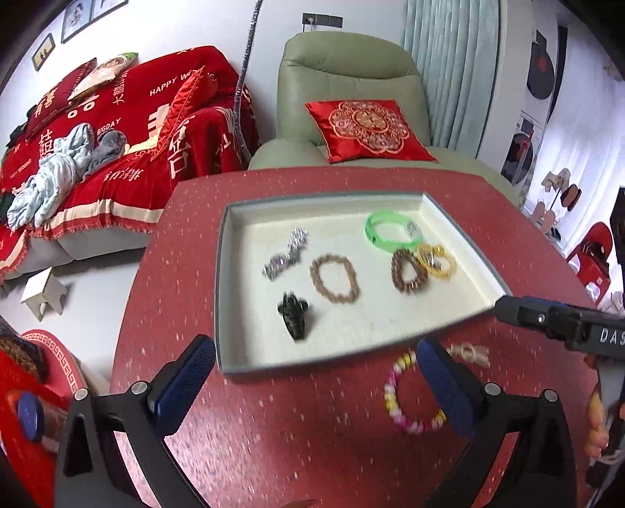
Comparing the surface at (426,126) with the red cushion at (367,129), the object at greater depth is the surface at (426,126).
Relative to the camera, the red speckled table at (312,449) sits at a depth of 13.9 cm.
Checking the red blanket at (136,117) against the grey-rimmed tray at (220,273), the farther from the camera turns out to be the red blanket.
